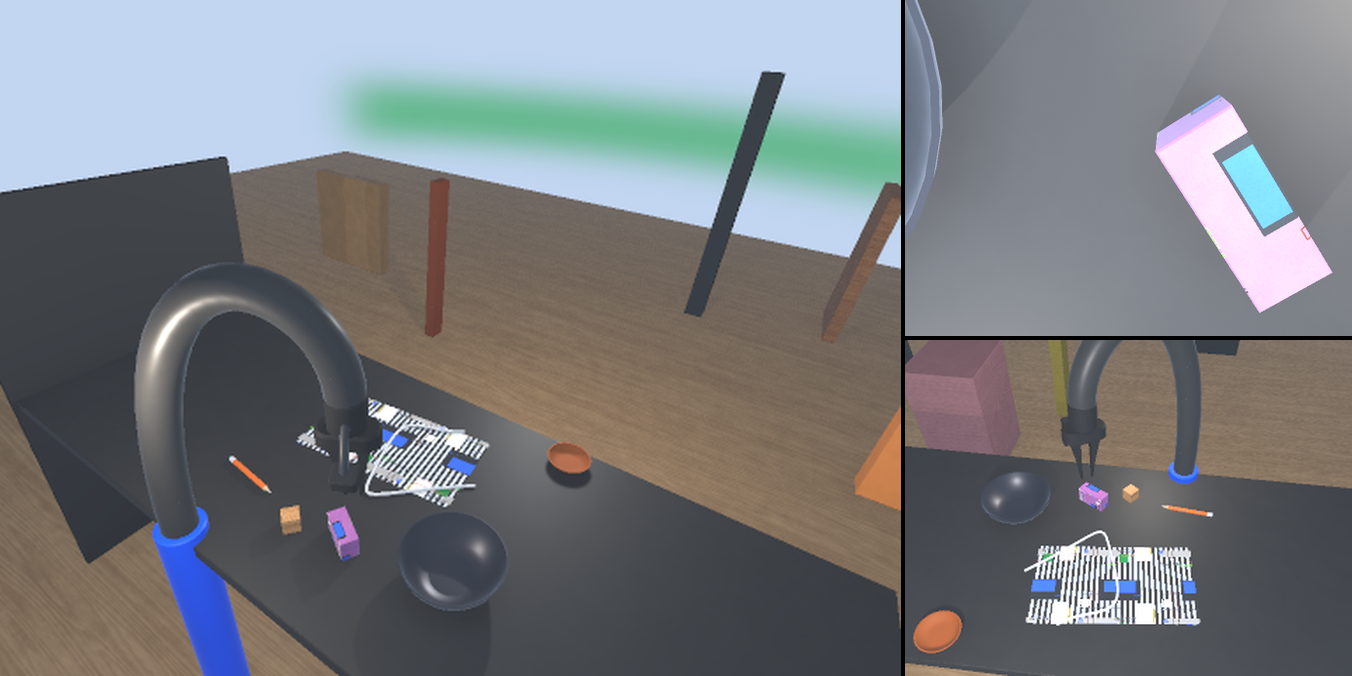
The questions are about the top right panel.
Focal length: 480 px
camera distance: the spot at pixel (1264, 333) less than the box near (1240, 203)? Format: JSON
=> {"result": false}
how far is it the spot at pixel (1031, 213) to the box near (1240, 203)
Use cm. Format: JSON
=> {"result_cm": 10.5}
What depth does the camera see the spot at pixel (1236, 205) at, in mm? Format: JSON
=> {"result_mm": 183}
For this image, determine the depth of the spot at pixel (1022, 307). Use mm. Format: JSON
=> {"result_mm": 250}
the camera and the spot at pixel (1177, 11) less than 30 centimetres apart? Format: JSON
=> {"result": true}
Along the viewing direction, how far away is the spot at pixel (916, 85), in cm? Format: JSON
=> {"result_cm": 20.8}
